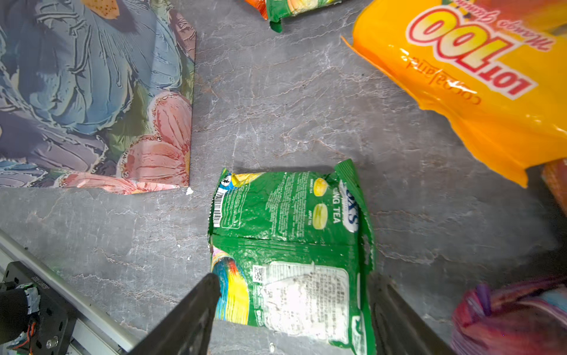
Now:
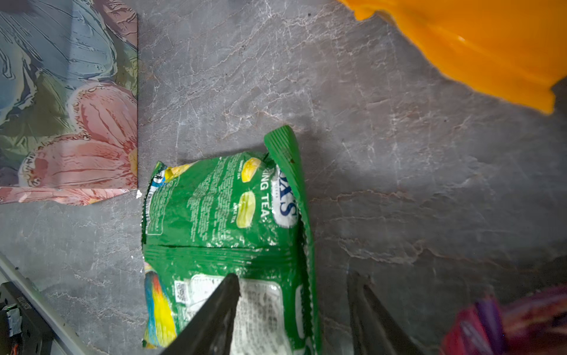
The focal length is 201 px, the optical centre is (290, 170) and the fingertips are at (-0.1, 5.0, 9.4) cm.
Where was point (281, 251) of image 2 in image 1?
[348, 248]
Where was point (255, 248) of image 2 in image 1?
[329, 245]
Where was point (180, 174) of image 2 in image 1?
[250, 181]
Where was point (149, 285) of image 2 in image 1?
[224, 268]
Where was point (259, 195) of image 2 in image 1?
[331, 207]
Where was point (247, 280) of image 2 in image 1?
[320, 266]
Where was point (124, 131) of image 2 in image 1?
[183, 135]
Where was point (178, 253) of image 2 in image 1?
[258, 244]
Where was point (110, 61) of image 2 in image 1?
[178, 73]
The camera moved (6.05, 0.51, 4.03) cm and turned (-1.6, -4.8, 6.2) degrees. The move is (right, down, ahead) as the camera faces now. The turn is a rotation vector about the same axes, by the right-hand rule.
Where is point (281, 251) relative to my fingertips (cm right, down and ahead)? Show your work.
In image 1: (348, 248)
Lens distortion: small
Without the rotation = (348, 248) rotated by (1.6, 4.8, -6.2) degrees = (374, 236)
Disparity in x = 374 - 281 = 93 px
Pixels from centre = 374 - 290 = 84 px
Depth = (focal length * move right - pixels from centre * move ahead) / disparity = (201 * 6.05 - 84 * 4.03) / 93 = (1216.05 - 338.52) / 93 = 877.53 / 93 = 9.4 cm
Right of the camera ≈ -0.4 cm
Down from the camera ≈ 3.6 cm
From the fingertips = (right, down, depth) - fingertips = (-0.4, 3.6, 9.4) - (-0.1, 5.0, 9.4) = (-0.3, -1.4, 0.0) cm
Is that point where the fingertips would close? maybe
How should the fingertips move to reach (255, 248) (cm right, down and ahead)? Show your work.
In image 1: (329, 245)
Lens distortion: small
Without the rotation = (329, 245) rotated by (1.6, 4.8, -6.2) degrees = (354, 235)
Disparity in x = 354 - 255 = 99 px
Pixels from centre = 354 - 290 = 64 px
Depth = (focal length * move right - pixels from centre * move ahead) / disparity = (201 * 6.05 - 64 * 4.03) / 99 = (1216.05 - 257.92) / 99 = 958.13 / 99 = 9.7 cm
Right of the camera ≈ -1.7 cm
Down from the camera ≈ 3.6 cm
From the fingertips = (right, down, depth) - fingertips = (-1.7, 3.6, 9.7) - (-0.1, 5.0, 9.4) = (-1.6, -1.4, 0.3) cm
Is that point where the fingertips would close? maybe
